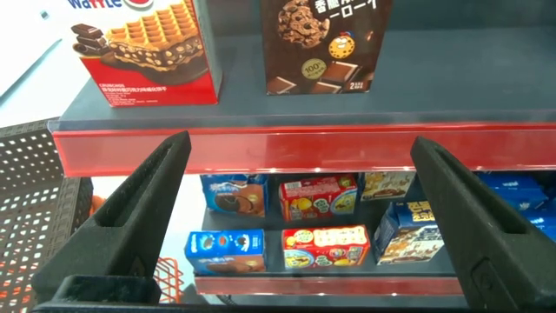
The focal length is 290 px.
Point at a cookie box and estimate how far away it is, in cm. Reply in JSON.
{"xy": [326, 43], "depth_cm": 20.9}
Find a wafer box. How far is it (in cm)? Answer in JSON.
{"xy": [142, 52], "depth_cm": 20.6}
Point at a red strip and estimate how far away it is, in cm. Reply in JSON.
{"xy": [287, 161], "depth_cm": 23.6}
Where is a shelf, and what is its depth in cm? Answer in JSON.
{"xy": [452, 78], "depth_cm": 25.1}
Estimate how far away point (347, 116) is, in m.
0.226
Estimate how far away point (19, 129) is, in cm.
31.5
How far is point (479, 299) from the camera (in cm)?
8.3
